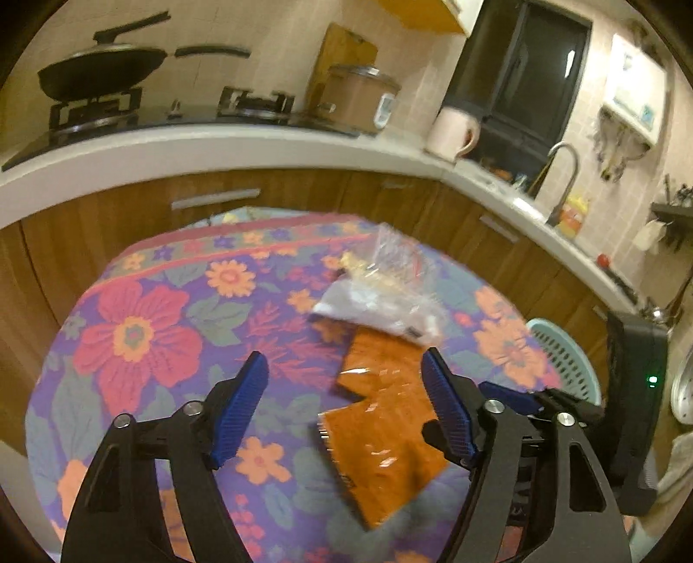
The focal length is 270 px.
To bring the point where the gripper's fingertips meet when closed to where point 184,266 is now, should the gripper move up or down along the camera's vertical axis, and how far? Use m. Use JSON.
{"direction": "up", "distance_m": 0.056}

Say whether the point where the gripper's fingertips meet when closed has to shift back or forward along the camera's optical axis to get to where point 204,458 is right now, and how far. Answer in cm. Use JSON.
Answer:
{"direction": "back", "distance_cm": 7.7}

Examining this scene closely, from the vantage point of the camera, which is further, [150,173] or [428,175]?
[428,175]

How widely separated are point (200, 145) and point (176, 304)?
205mm

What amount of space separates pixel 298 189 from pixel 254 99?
33.7cm

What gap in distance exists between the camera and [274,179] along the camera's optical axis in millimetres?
401

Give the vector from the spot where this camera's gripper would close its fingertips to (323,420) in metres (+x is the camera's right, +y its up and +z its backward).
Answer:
(-0.014, -0.052, -0.027)

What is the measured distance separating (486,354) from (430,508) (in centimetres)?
19.2

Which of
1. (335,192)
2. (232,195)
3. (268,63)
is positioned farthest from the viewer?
(268,63)

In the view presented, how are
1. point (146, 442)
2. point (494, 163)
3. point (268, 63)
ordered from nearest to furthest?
1. point (146, 442)
2. point (268, 63)
3. point (494, 163)

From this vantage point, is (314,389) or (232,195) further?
(232,195)

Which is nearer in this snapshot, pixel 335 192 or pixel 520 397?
pixel 520 397

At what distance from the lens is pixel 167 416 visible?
0.443ft

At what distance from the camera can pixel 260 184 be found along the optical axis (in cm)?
38.9

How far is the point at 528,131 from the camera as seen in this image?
0.99 metres

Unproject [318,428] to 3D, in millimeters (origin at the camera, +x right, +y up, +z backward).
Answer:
(-20, -100, -168)

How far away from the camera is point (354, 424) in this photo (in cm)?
16.0

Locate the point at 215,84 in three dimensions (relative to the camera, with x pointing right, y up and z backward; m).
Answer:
(-0.432, 0.663, -0.608)

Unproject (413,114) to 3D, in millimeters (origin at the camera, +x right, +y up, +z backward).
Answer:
(343, 878, -1124)

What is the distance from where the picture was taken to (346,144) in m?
0.46

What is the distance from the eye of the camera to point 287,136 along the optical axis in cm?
36.0

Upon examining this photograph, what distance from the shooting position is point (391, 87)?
732mm

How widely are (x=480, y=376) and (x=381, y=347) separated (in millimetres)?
125

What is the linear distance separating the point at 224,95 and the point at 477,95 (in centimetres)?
139.1

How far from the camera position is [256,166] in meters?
0.35

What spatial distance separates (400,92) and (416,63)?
0.647 feet

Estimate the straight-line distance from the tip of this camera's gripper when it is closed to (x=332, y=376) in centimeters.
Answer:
8.4
